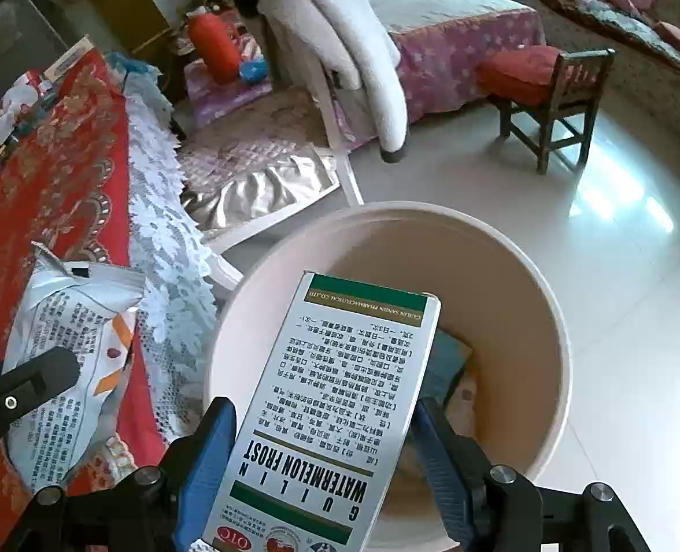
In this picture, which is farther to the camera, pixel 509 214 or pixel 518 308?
pixel 509 214

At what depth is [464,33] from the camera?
3.564 ft

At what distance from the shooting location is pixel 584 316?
853 mm

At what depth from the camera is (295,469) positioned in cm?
9.4

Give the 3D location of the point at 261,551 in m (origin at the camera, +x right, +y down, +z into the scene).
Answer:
(-0.022, 0.081, 0.081)

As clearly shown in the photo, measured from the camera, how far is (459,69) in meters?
1.215

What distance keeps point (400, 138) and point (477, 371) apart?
0.507m

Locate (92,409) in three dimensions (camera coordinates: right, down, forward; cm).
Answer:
(-10.7, 5.5, 11.9)

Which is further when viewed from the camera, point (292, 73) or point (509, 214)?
point (509, 214)

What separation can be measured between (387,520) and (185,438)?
22.3 centimetres

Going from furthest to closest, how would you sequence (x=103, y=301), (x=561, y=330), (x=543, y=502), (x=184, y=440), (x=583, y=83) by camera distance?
(x=583, y=83) → (x=561, y=330) → (x=103, y=301) → (x=184, y=440) → (x=543, y=502)

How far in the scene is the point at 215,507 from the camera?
90 mm

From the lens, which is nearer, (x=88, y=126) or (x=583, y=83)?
(x=88, y=126)

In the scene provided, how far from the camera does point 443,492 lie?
0.257ft

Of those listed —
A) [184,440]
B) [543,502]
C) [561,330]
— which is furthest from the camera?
[561,330]

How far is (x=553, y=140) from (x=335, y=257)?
4.175 feet

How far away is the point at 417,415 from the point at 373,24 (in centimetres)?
67.2

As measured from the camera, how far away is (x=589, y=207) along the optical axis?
1.020m

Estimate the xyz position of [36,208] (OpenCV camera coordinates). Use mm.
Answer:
(-545, -144, 467)

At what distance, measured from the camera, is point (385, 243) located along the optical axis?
31.6cm

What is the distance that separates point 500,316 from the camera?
0.289m

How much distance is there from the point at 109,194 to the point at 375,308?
0.411 meters

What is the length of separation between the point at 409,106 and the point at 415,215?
120.3 cm
